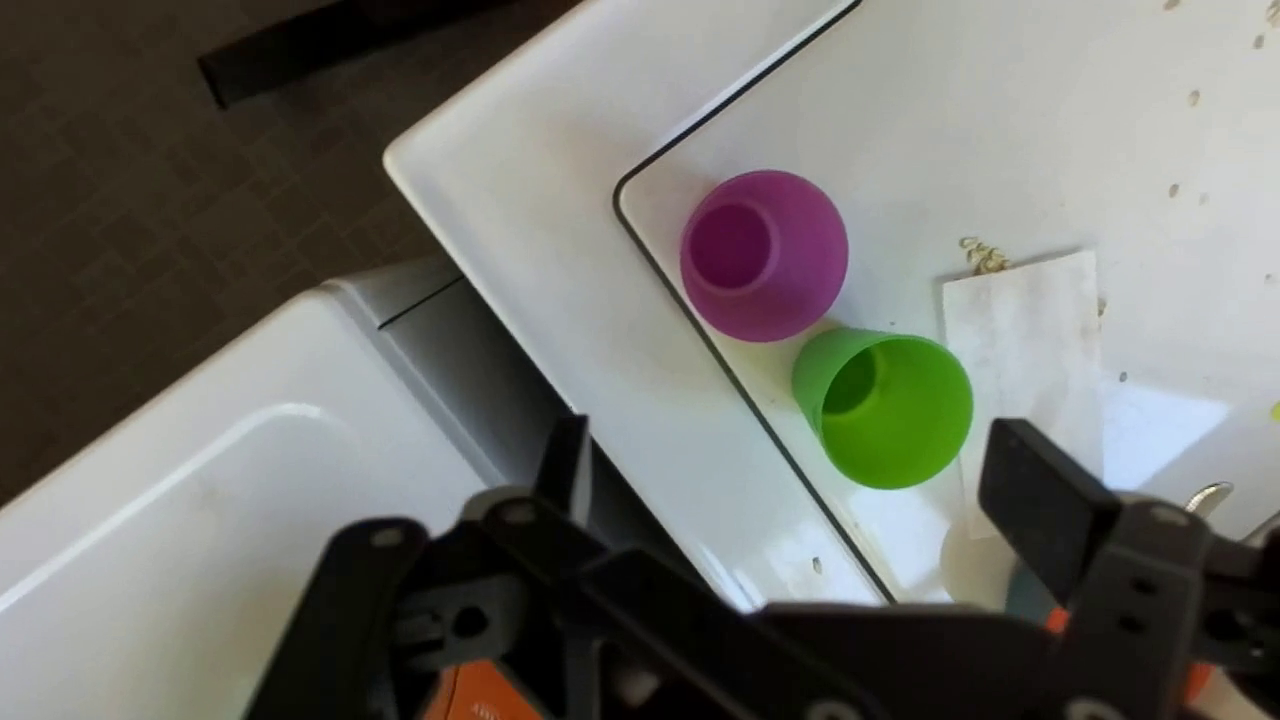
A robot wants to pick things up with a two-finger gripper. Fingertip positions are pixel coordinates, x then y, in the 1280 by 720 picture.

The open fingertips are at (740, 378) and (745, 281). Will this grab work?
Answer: Yes

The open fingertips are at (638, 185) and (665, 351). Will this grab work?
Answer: No

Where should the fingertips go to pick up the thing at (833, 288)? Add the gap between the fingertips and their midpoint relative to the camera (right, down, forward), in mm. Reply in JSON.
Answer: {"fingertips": [[752, 349], [779, 164]], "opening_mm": 90, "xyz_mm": [58, -51, 357]}

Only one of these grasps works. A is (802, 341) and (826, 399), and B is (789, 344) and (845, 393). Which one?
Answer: B

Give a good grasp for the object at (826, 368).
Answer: [[797, 349], [841, 381]]

